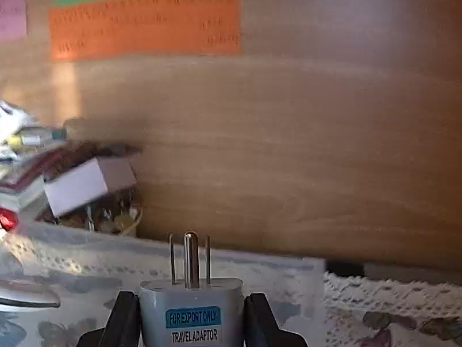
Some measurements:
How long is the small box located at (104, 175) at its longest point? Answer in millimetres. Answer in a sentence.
A ruler laid along the small box located at (104, 175) would read about 93 millimetres.
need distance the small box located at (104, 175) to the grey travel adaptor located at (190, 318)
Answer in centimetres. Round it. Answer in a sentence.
In the real scene, the small box located at (104, 175) and the grey travel adaptor located at (190, 318) are separated by 25 centimetres, point to point.
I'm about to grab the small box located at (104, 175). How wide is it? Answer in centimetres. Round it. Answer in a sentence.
The real-world width of the small box located at (104, 175) is close to 4 centimetres.
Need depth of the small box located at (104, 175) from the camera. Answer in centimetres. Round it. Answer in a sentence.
Seen from the camera, the small box located at (104, 175) lies at a depth of 32 centimetres.
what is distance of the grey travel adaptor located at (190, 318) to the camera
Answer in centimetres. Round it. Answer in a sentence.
The camera is separated from the grey travel adaptor located at (190, 318) by 10 centimetres.
